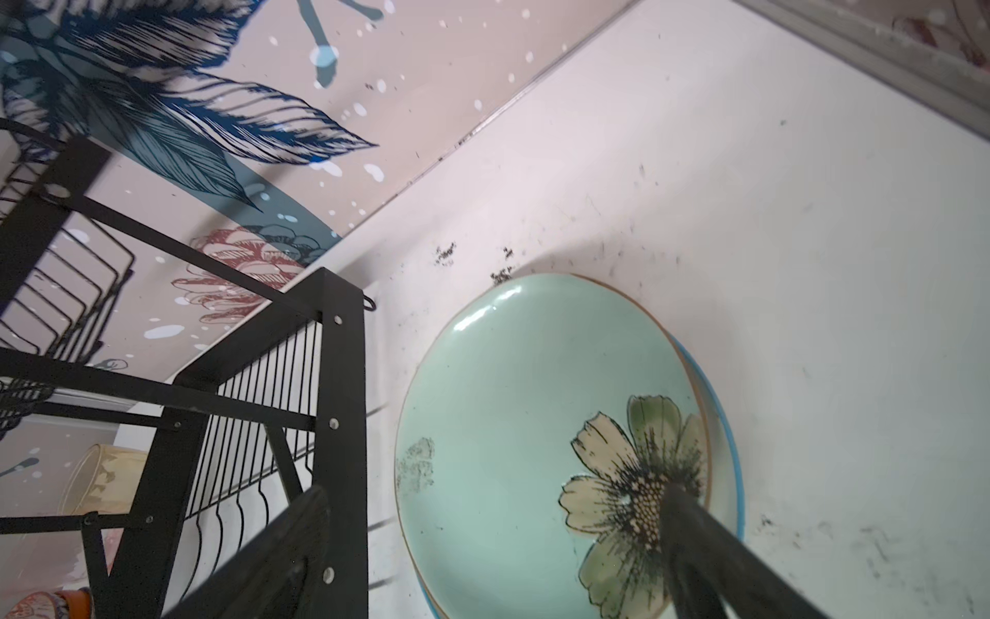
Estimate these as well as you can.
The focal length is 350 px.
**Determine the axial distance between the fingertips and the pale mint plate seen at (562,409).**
4.4 inches in the pointing direction.

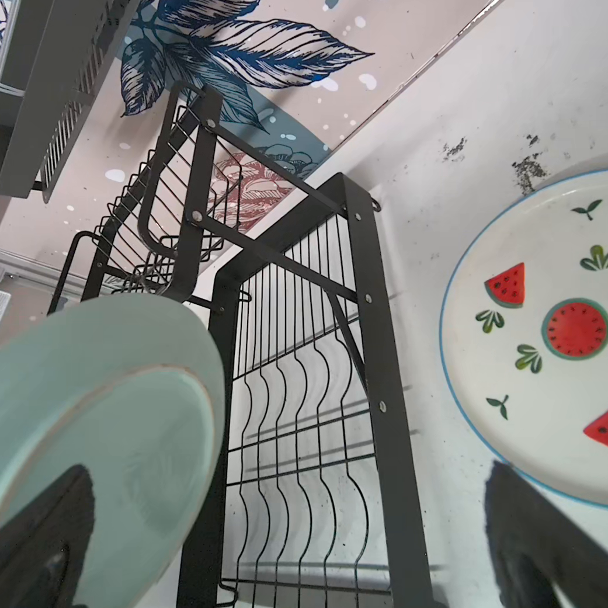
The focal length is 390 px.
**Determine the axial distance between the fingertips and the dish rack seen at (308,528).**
6.9 inches in the pointing direction.

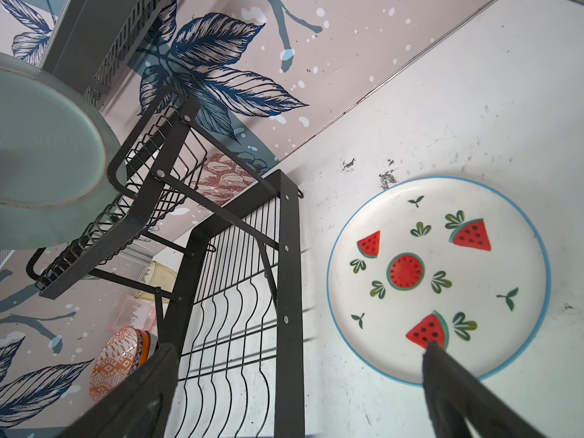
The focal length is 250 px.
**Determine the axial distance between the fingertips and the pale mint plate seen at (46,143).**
6.8 inches in the pointing direction.

